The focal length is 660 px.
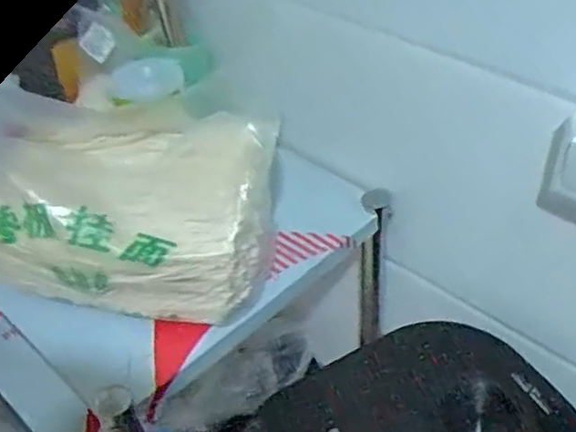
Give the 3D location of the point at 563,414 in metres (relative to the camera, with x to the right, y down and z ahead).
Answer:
(0.248, 0.178, 0.584)

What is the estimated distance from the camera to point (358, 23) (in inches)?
24.62

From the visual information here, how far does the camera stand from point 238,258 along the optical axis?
59.7 centimetres

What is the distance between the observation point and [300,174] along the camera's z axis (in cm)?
89.0

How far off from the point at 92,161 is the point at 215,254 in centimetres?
20.6

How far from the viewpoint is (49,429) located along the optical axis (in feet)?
4.377

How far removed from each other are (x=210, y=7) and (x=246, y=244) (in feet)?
0.925

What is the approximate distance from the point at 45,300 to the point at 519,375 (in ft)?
1.571

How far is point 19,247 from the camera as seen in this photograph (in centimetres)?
61.0

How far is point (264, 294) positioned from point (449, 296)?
270mm

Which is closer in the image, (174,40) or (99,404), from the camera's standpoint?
(99,404)

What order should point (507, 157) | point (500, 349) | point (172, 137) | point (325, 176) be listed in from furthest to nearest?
point (325, 176) → point (507, 157) → point (172, 137) → point (500, 349)

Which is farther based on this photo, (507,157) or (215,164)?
(507,157)

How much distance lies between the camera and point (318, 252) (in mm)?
711

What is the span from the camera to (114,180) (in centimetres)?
68.3

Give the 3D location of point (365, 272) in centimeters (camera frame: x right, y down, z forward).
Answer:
(9.9, 7.1, 82.7)

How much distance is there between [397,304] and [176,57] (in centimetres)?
41.3

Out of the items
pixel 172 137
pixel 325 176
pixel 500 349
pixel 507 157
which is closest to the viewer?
pixel 500 349

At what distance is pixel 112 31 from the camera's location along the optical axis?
884 mm

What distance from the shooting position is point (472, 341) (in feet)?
2.115

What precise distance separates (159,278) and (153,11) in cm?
33.7

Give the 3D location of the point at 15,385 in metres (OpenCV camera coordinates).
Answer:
(-0.543, 0.340, 1.326)

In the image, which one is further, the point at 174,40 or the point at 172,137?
the point at 174,40
